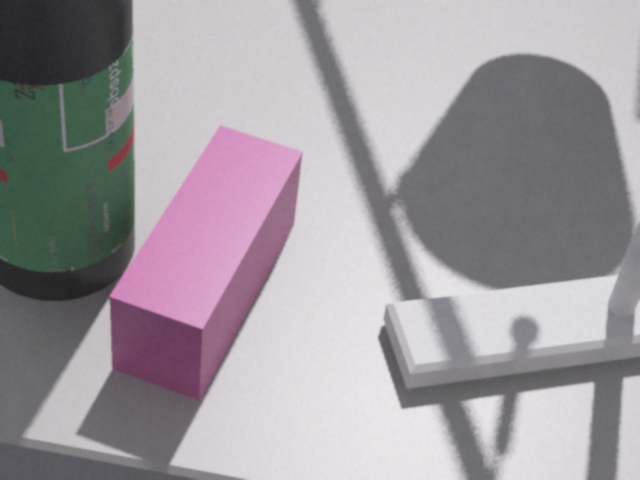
Determine whether the surface at (x=2, y=204) is located at a distance greater than 31 cm from the camera. True or false? -> true
Check whether the distance from the camera to the surface at (x=72, y=298) is below 20 cm. True or false? -> false
Less than 20 cm from the camera: is that where the block near (x=204, y=262) is? True or false? -> false
Taking 90 cm as the threshold, is the surface at (x=488, y=358) beyond it from the camera? True or false? -> false
